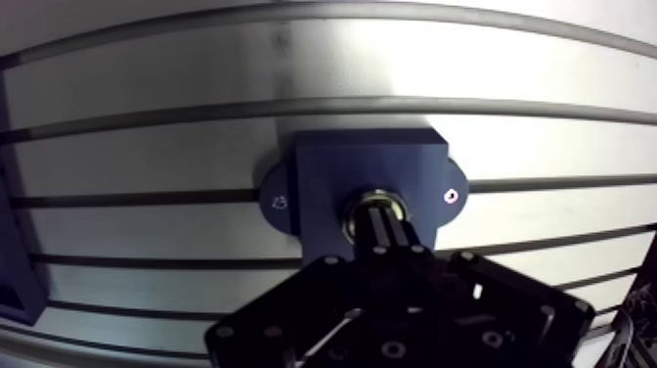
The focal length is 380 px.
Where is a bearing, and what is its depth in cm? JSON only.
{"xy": [359, 203], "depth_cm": 17.9}
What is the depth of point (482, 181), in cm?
21.7
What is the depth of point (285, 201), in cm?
20.3
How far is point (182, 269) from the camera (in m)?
0.238
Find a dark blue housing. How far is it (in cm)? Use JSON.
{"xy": [328, 171], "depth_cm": 17.9}
